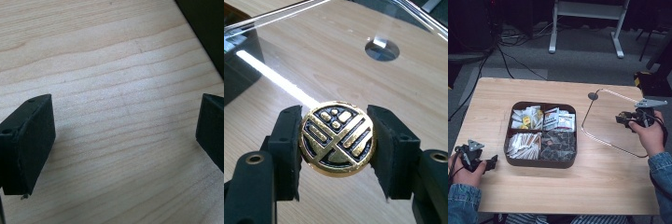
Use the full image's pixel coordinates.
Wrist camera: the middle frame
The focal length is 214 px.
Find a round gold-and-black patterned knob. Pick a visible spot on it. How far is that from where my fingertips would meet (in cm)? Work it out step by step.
Where the fingertips would meet: at (332, 118), depth ≈ 11.2 cm
Round gold-and-black patterned knob: at (336, 139), depth ≈ 8.8 cm
Forward = object depth - fingertip depth = 8.8 - 11.2 = -2.4 cm
Right of the fingertips ≈ 0.0 cm
Down from the fingertips ≈ 0.7 cm
Straight-line distance = sqrt(forward^2 + right^2 + down^2) = sqrt((-2.4)^2 + 0.0^2 + 0.7^2) = 2.5 cm
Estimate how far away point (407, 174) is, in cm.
7.4
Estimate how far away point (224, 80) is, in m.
0.23
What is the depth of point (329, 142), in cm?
8.7
